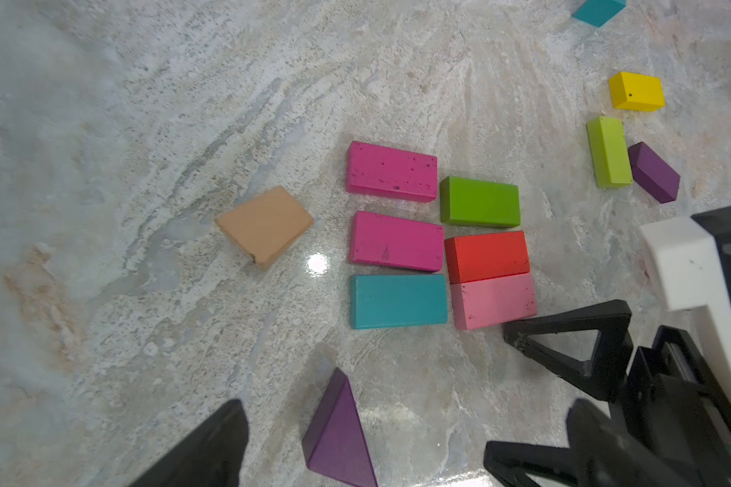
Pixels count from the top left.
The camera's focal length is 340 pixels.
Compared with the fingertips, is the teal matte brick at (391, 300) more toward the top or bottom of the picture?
The teal matte brick at (391, 300) is closer to the top edge than the fingertips.
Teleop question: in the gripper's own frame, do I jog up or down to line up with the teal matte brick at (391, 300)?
Move down.
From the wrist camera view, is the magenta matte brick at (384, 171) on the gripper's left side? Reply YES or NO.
YES
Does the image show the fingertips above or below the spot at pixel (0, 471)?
In the image, the fingertips are above the spot at pixel (0, 471).
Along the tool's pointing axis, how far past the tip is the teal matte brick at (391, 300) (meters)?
0.10 m or so.
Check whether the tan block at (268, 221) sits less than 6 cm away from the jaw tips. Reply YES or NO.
NO
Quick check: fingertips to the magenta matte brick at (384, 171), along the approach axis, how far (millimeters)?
Roughly 144 mm ahead of the tips.
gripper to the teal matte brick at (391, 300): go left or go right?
It's left for the teal matte brick at (391, 300).
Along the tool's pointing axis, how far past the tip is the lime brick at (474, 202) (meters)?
The lime brick at (474, 202): 0.16 m.
